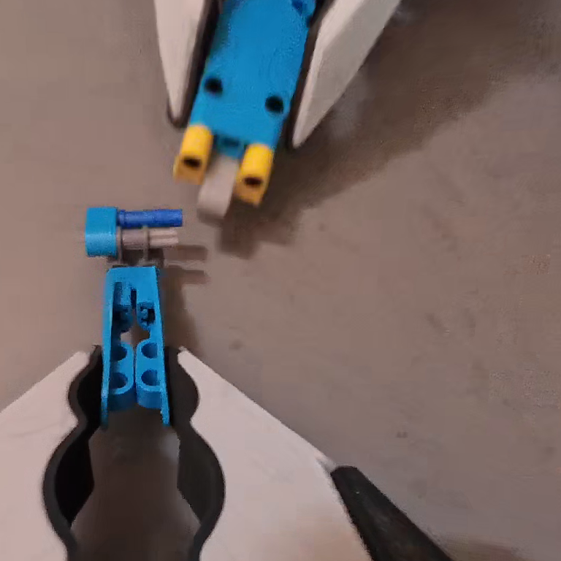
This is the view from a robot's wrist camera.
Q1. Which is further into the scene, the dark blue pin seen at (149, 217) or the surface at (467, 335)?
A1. the surface at (467, 335)

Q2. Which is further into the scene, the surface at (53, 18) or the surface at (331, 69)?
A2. the surface at (53, 18)

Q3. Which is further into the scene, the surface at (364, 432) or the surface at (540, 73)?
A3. the surface at (540, 73)

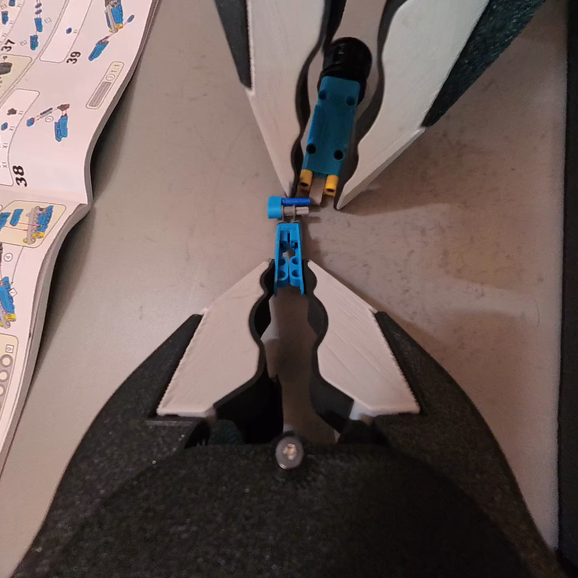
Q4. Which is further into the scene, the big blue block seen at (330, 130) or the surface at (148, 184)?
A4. the surface at (148, 184)

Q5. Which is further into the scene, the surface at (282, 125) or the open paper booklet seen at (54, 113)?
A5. the open paper booklet seen at (54, 113)

